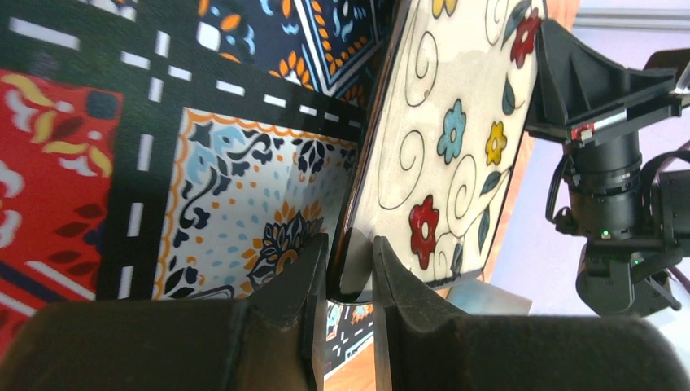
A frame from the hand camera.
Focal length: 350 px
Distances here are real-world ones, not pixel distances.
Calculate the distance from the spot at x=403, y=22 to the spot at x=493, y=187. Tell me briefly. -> Straight line: 18.9 centimeters.
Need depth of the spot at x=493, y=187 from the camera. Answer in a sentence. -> That's 28.6 centimeters.
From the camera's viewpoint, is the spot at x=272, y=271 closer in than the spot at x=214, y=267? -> no
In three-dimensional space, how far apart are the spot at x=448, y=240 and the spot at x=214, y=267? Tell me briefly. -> ~16.6 centimeters
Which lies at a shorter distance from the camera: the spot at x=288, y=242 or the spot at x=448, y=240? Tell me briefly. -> The spot at x=288, y=242, by the look of it.
